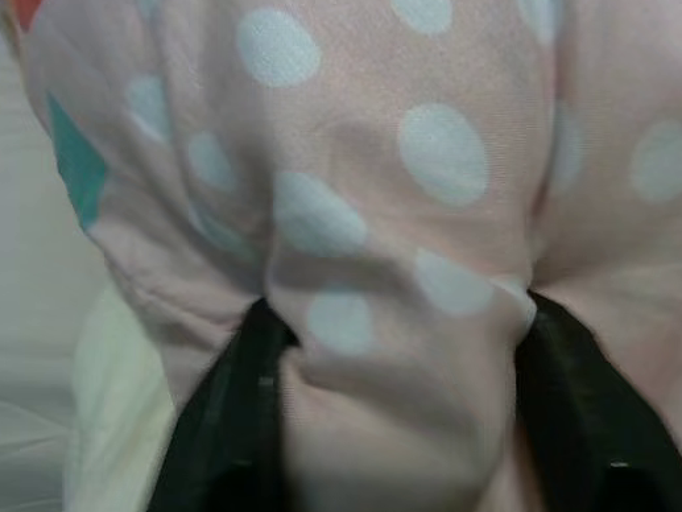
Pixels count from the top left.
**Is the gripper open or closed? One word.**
Open

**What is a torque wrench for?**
A torque wrench tightens bolts or nuts to a specific torque.

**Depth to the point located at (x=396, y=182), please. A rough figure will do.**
approx. 7 centimetres

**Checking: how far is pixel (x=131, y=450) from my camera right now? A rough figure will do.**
approx. 13 centimetres

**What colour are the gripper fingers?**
Black

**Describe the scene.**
A close-up shows soft, pale pink fabric with light polka dots, bunched up between two dark gripper fingers. A plain, pale surface is visible at the left, and small patches of teal and red show near the fabric's edge. The image is somewhat blurry.

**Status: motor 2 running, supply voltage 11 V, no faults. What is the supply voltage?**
11 V

